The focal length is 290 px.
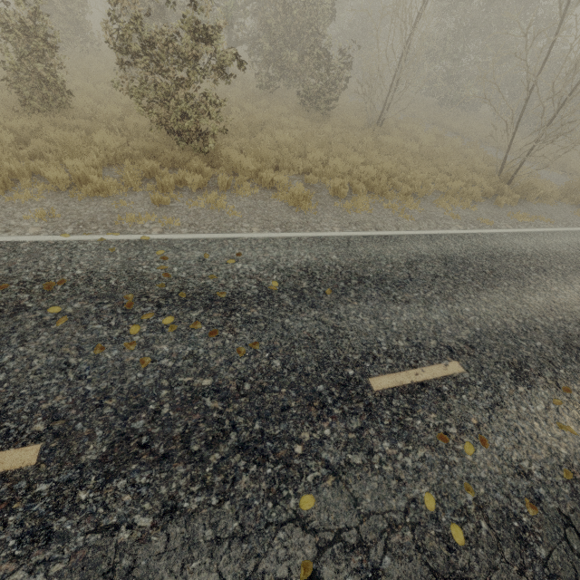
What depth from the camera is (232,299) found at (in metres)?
4.42

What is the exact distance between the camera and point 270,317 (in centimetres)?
427

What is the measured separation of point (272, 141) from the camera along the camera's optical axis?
10.3m

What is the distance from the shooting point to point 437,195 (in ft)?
32.6

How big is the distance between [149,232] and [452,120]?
25382 mm

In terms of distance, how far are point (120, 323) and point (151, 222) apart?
293 cm

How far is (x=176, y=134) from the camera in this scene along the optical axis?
8555 millimetres

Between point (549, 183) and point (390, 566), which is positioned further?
point (549, 183)

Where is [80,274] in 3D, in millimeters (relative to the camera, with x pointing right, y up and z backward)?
(-3123, 236, -4316)

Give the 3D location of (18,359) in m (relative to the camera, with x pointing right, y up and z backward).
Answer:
(-2.99, -0.76, -3.20)

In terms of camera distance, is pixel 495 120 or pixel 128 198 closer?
pixel 128 198

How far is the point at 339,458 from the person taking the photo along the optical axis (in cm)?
301

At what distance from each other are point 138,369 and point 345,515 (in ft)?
8.63

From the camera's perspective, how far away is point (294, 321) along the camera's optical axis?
4293 millimetres

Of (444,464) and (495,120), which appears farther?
(495,120)

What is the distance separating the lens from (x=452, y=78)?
68.8 feet

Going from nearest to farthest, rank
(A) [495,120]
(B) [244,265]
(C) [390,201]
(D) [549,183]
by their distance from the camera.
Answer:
(B) [244,265] < (C) [390,201] < (D) [549,183] < (A) [495,120]

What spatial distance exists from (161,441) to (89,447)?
631 millimetres

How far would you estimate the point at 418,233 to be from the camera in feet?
23.9

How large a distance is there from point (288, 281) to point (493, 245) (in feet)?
19.2

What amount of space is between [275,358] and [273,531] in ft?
5.70

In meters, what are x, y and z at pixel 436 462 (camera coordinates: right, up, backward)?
(1.59, -1.88, -3.15)

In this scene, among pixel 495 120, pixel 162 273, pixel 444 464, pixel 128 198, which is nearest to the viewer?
pixel 444 464
